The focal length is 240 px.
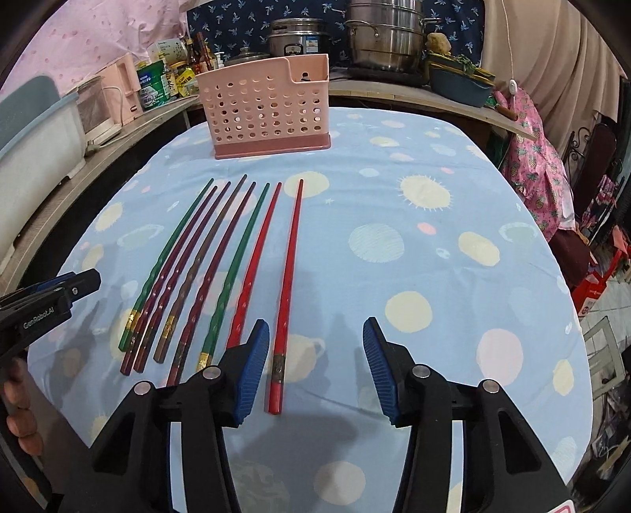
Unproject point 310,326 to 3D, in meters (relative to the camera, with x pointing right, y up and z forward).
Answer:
(-0.005, -0.043, 0.165)

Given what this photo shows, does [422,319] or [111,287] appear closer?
[422,319]

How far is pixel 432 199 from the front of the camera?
0.246 metres

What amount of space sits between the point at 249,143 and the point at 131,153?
0.421m

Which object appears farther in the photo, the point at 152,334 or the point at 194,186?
the point at 194,186

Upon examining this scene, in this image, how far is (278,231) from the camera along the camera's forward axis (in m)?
0.225

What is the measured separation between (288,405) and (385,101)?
67.8cm

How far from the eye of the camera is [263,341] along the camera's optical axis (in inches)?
4.18

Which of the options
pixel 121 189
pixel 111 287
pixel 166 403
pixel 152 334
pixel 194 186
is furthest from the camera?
pixel 121 189

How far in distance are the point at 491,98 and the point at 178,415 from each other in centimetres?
127.5

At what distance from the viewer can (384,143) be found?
341mm

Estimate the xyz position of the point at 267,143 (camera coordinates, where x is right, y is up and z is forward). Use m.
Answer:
(-0.074, 0.179, 0.324)

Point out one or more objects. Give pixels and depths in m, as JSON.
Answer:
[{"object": "outermost red chopstick", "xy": [288, 276], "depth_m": 0.191}]

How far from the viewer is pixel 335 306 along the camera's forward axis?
17.4cm

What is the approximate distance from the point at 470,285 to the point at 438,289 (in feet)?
0.104

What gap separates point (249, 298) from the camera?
181 mm

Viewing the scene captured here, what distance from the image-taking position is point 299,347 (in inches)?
6.13

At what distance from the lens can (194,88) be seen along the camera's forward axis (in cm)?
62.2
